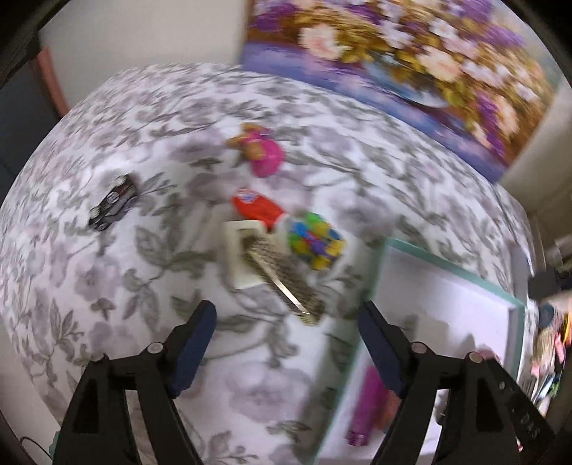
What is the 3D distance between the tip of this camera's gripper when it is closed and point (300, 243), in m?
0.062

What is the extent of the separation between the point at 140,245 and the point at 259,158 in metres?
0.148

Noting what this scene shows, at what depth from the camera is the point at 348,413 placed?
0.474ft

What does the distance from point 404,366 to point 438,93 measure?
413mm

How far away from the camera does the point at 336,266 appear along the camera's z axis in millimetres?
198

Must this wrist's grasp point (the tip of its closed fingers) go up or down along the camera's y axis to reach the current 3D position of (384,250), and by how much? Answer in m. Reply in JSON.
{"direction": "up", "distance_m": 0.030}

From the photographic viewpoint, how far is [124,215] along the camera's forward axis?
19.5 centimetres

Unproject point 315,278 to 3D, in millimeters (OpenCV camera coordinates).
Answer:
(27, 29, 192)

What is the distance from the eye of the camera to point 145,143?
220mm

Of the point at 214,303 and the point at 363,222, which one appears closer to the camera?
the point at 214,303

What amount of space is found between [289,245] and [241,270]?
5.7 cm

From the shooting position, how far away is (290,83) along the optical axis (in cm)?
32.0

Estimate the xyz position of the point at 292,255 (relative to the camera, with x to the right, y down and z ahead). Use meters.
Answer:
(0.007, 0.009, 0.198)

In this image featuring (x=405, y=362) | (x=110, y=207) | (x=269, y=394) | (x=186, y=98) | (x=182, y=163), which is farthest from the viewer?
(x=186, y=98)

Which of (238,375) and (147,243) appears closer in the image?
(238,375)

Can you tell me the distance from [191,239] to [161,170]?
4.19 inches

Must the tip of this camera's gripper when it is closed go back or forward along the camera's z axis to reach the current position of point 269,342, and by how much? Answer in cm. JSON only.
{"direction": "forward", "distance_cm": 3.7}

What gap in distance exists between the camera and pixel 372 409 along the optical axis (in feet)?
0.468

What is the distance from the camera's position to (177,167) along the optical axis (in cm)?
22.5

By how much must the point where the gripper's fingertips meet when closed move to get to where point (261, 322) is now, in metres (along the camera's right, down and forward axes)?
(-0.019, 0.028, 0.043)

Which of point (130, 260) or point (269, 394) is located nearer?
point (269, 394)

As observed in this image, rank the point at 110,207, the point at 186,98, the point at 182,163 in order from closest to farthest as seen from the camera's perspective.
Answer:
the point at 110,207, the point at 182,163, the point at 186,98

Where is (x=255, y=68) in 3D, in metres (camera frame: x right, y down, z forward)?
(-0.058, -0.352, 0.328)

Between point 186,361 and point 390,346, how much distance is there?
0.264 ft

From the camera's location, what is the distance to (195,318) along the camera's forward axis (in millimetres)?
91

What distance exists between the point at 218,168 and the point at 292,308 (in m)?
0.170

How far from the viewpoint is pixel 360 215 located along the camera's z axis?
220 millimetres
